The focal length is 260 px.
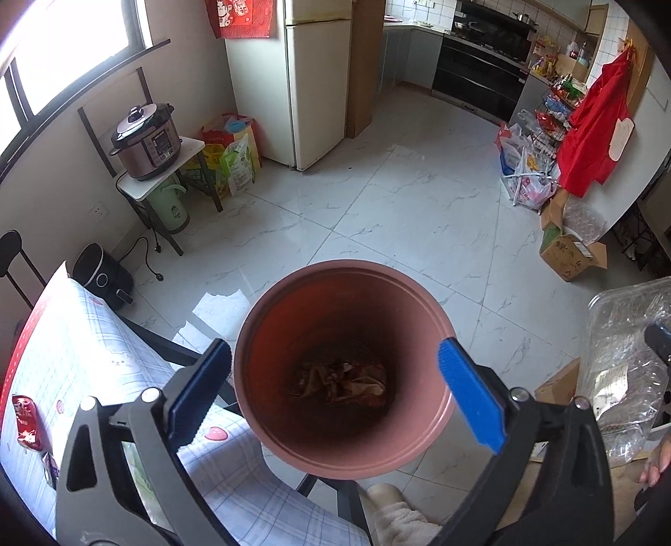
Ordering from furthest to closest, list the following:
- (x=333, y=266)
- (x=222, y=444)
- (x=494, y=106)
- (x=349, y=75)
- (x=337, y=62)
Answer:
(x=494, y=106)
(x=349, y=75)
(x=337, y=62)
(x=333, y=266)
(x=222, y=444)

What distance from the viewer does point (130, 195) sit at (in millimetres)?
768

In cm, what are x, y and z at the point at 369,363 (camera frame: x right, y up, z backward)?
(6.3, -17.4, -45.8)

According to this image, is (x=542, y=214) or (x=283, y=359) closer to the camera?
(x=283, y=359)

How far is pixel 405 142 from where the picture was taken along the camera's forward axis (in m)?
1.648

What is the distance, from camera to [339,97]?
1254 millimetres

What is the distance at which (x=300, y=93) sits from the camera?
3.257ft

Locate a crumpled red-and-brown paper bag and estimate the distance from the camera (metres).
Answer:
(340, 380), 0.427 metres

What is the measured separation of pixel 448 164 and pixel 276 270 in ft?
4.402

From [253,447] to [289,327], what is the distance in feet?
0.561

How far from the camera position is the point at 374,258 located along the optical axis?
3.786 ft

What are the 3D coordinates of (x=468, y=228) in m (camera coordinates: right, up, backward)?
(0.728, 0.228, -1.276)

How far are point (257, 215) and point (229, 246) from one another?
22.3 cm

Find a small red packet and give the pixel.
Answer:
(27, 422)

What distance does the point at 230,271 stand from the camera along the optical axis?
1099 mm

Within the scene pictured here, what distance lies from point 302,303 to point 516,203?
1754 millimetres

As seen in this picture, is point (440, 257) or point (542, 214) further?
point (542, 214)

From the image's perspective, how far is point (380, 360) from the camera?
45.5 cm

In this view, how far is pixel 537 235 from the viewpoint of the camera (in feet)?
4.251
